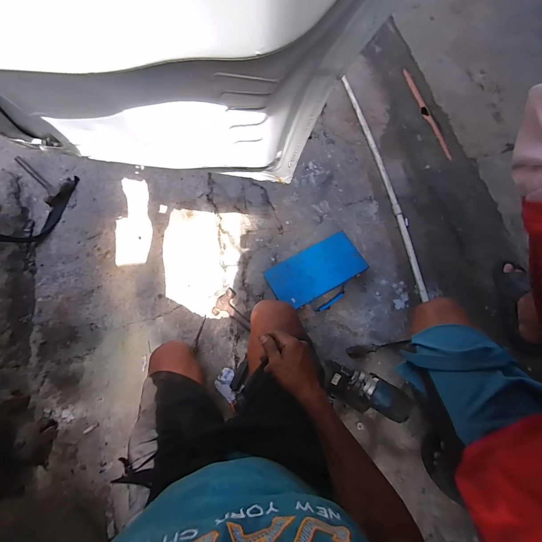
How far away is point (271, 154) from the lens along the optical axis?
366 millimetres

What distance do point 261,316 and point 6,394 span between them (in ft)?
2.443

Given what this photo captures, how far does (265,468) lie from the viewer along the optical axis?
396 millimetres

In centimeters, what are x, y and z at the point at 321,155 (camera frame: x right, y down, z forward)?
(19.2, -43.6, 106.6)

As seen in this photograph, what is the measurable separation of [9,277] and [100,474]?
0.655 m

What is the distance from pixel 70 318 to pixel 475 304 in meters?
1.259

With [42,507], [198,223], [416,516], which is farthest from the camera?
[198,223]

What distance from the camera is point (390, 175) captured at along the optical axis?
1080 mm

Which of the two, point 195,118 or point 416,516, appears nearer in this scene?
point 195,118

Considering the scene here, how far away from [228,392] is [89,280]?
1.883ft

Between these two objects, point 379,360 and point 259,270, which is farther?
point 259,270

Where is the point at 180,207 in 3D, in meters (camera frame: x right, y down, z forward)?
(-0.321, -0.225, 1.005)

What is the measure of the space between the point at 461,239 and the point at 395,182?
1.018 feet

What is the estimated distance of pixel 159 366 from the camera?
67.4cm

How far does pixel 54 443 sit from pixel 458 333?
102.0 centimetres

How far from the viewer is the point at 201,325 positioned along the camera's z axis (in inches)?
33.59

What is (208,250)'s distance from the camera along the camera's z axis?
947 mm

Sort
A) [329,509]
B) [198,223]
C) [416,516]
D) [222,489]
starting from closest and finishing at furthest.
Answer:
[329,509] → [222,489] → [416,516] → [198,223]

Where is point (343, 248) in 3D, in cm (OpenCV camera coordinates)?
(22.9, -7.1, 89.7)

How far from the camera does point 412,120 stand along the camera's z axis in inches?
45.12

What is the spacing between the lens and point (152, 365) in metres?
0.695

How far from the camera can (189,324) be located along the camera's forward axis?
863 millimetres

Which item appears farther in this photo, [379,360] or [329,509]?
[379,360]
